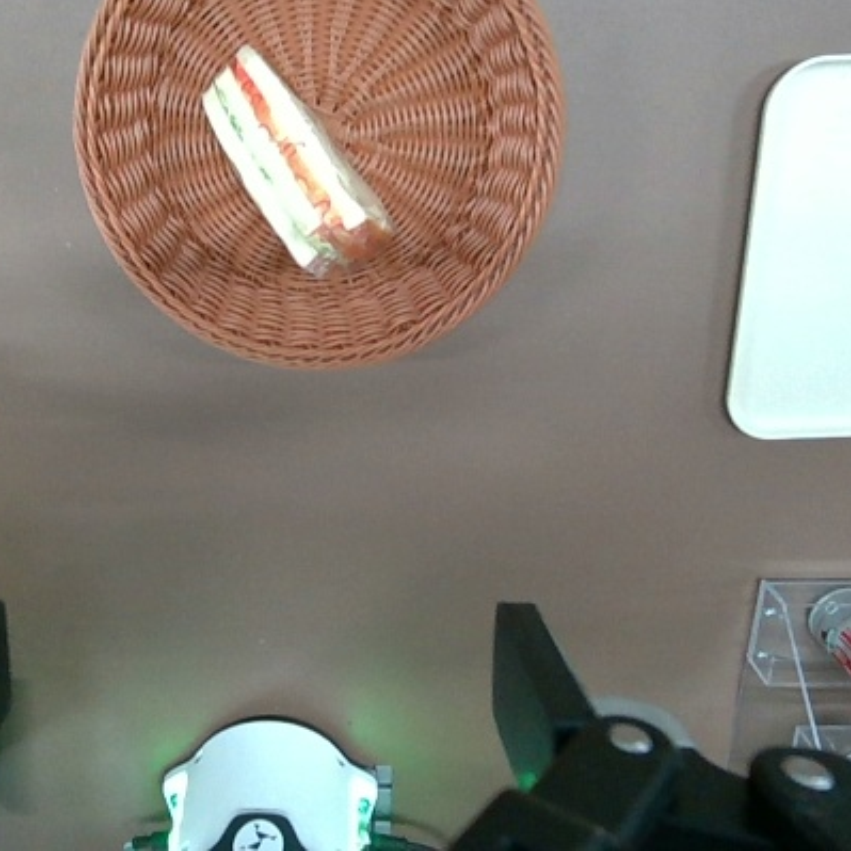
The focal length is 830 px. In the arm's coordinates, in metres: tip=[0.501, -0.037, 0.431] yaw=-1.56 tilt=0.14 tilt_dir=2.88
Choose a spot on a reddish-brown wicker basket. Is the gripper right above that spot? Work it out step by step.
Reddish-brown wicker basket: pixel (395, 18)
Spot straight below the gripper: (314, 279)
Offset right in the picture: about 0.049 m
Offset up in the picture: about 0.142 m
Picture right, in the arm's axes = (cos(yaw), sin(yaw)) = (cos(-1.56), sin(-1.56)) = (0.011, -1.000)
Picture up, in the arm's axes = (-sin(yaw), cos(yaw)) = (1.000, 0.011)
Move = offset right * picture right + offset up * picture up = 0.049 * (0.011, -1.000) + 0.142 * (1.000, 0.011) = (0.143, -0.047) m
New position = tip + move = (0.501, -0.037) + (0.143, -0.047) = (0.644, -0.084) m
Distance to move = sqrt(0.143^2 + (-0.047)^2) = 0.151 m
Lined up (within 0.02 m)? 0.151 >= 0.02, so no
